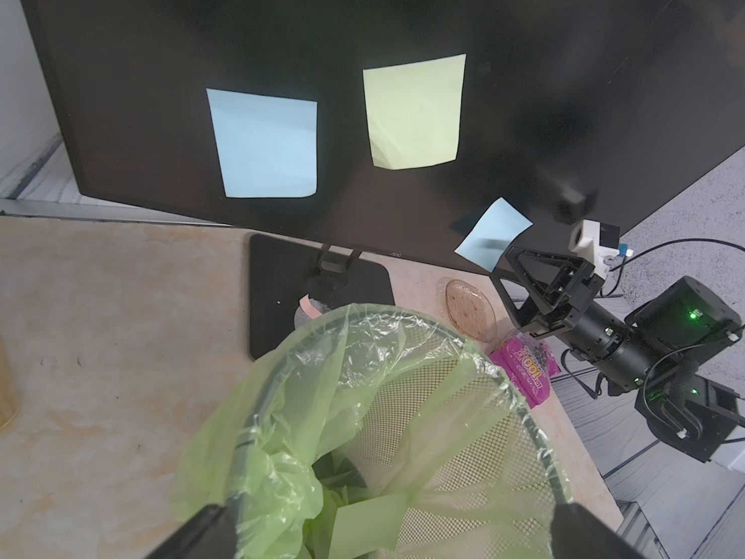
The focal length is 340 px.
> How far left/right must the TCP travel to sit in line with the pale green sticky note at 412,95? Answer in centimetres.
right: 2.6
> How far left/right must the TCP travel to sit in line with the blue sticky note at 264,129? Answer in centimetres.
left: 8.6
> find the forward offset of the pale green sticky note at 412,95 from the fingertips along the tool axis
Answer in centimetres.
23.3
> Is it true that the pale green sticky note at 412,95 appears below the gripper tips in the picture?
no
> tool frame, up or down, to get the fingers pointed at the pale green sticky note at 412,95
up
